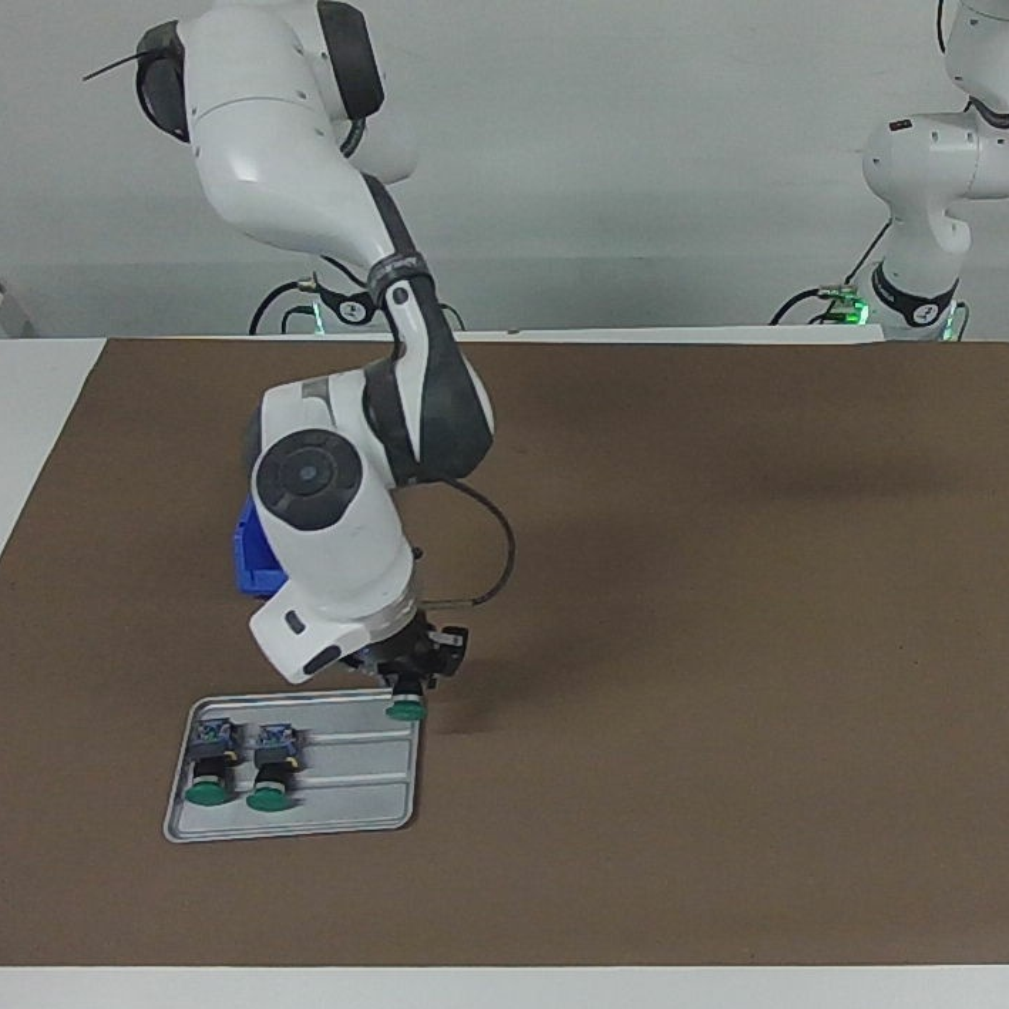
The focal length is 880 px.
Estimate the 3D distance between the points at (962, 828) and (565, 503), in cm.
56.4
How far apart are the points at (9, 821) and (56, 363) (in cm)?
64.4
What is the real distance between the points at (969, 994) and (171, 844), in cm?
74.8
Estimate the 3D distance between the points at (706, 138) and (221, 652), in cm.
127.2
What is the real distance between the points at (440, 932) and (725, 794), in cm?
29.5
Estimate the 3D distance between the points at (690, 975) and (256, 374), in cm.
92.3
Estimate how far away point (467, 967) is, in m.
0.779
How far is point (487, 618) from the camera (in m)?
0.983
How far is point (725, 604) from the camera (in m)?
0.999
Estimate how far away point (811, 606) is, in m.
0.999
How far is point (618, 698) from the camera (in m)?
0.929
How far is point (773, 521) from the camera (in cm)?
106.7
